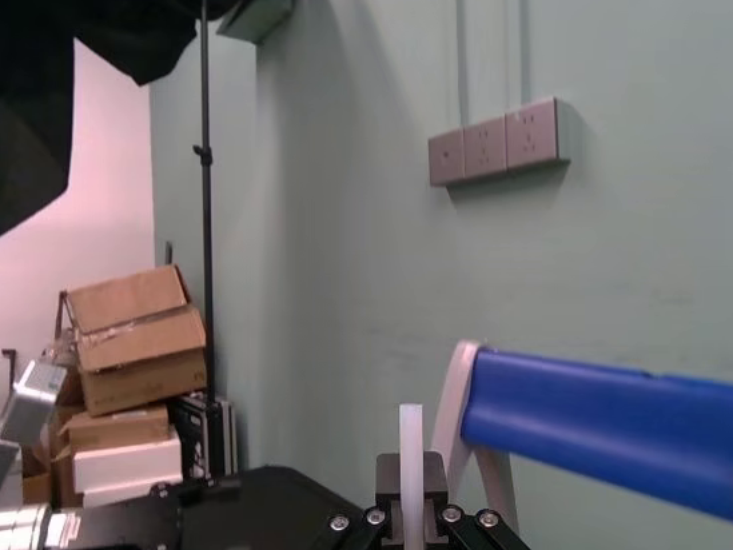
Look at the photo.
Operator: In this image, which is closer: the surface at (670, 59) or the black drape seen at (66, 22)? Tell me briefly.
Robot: The surface at (670, 59), I think.
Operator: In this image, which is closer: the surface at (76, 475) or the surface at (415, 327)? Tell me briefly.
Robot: The surface at (415, 327), I think.
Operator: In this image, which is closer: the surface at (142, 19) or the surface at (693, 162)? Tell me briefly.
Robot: The surface at (693, 162), I think.
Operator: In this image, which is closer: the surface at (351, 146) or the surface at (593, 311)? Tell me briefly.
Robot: The surface at (593, 311), I think.
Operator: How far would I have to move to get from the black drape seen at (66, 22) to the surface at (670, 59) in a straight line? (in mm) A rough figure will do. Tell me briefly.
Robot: Approximately 1129 millimeters.
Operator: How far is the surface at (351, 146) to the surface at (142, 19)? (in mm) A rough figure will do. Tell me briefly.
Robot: I'd say 524 millimeters.
